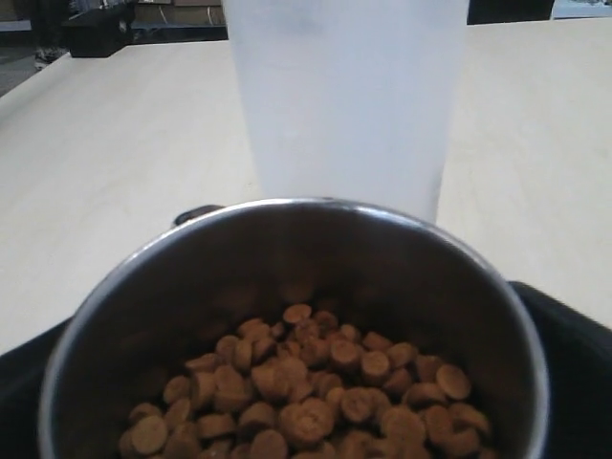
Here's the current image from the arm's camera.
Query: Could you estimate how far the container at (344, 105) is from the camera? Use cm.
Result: 13.6
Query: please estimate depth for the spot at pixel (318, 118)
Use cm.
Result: 14.0
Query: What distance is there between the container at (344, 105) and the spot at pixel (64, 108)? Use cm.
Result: 33.5
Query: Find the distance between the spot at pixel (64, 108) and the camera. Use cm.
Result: 39.2
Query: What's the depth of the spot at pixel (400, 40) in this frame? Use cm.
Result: 12.7
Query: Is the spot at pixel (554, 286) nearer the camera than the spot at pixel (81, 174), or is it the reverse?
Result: spot at pixel (554, 286)
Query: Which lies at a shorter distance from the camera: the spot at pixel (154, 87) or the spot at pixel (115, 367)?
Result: spot at pixel (115, 367)
